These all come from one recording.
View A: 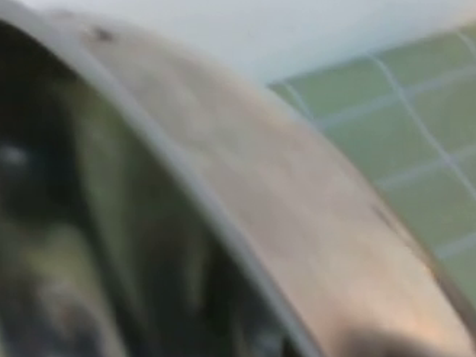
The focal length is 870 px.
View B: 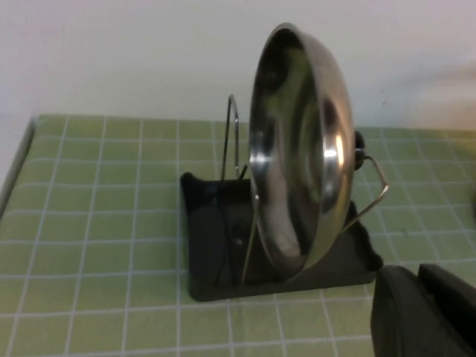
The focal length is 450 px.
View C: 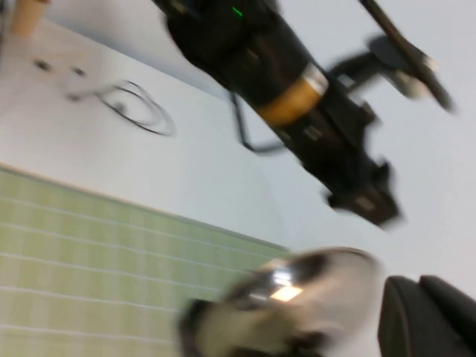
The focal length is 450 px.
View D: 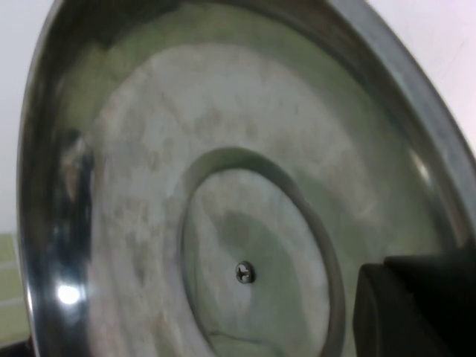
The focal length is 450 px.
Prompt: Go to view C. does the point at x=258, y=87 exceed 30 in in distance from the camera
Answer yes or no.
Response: No

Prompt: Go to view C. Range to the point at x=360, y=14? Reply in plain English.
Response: About 31.7 in from the camera.

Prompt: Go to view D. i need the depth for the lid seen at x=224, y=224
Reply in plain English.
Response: Its depth is about 7.6 in.

